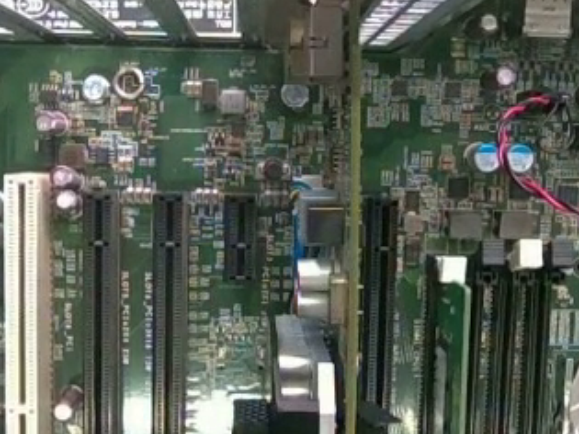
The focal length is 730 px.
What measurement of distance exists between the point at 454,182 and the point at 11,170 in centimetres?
13.2

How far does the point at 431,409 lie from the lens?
222mm

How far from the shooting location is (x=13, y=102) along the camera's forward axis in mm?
210

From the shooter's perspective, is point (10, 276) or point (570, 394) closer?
point (10, 276)

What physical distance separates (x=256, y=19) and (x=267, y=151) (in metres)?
0.05

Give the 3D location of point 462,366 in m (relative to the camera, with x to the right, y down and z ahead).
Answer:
(0.051, 0.044, 0.217)

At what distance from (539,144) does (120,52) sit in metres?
0.13

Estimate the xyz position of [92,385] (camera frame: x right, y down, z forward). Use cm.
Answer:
(-5.9, 5.0, 21.7)

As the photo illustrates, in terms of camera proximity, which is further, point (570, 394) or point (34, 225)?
point (570, 394)

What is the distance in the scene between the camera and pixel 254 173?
0.707 ft

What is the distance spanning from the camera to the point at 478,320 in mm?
220

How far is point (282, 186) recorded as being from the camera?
0.22 m

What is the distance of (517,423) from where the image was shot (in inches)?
8.83

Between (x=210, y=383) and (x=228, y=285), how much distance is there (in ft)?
0.10

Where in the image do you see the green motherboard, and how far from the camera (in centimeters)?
[186, 300], 21.8 centimeters

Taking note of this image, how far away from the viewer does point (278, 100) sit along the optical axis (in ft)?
0.70

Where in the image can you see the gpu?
(311,381)

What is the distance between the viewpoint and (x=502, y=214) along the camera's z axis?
21.7 centimetres
